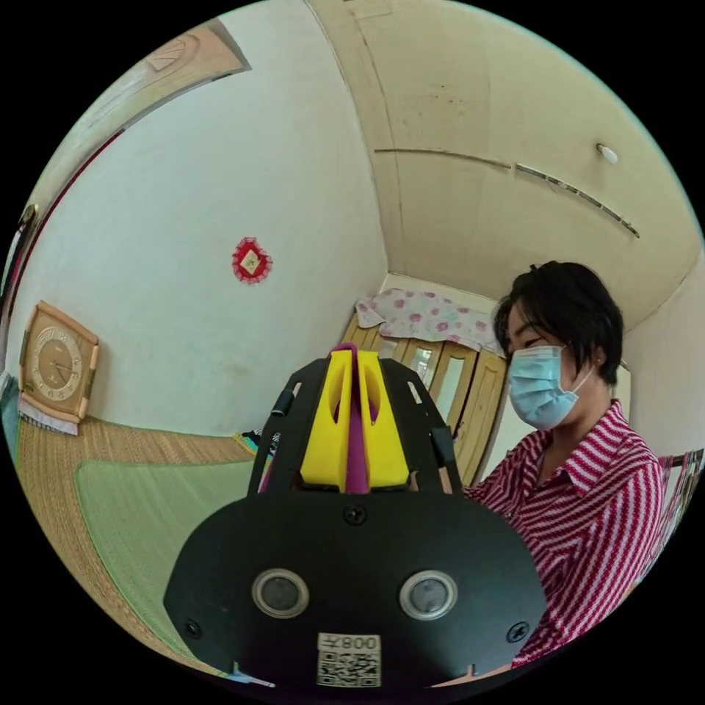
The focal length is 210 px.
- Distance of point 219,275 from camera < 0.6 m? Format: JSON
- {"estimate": false}
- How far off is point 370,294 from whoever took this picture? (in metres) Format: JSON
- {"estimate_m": 3.29}
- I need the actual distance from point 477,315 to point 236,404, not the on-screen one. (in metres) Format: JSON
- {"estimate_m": 2.82}
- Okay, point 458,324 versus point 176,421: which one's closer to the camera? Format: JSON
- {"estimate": "point 176,421"}
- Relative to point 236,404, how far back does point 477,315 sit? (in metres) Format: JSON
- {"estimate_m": 0.82}
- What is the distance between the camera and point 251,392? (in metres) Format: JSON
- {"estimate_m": 1.65}
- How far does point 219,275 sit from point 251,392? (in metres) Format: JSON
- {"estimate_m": 0.99}
